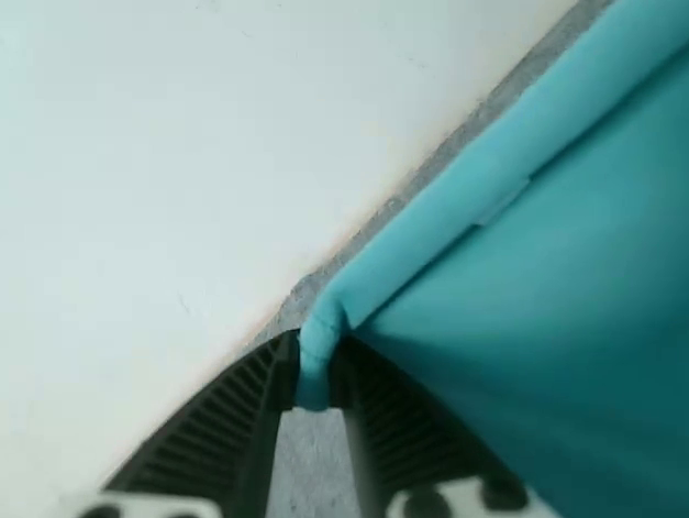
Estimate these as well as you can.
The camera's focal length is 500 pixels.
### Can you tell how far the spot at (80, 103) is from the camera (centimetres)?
Looks like 24.6 cm.

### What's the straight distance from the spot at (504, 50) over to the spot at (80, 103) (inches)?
I get 9.2 in.

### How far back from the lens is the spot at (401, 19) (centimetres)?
Maybe 26.4 cm.

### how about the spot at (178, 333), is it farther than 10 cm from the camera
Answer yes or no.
yes

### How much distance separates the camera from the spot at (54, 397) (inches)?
Approximately 14.4 in.

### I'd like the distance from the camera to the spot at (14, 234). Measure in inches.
The spot at (14, 234) sits about 11.0 in away.

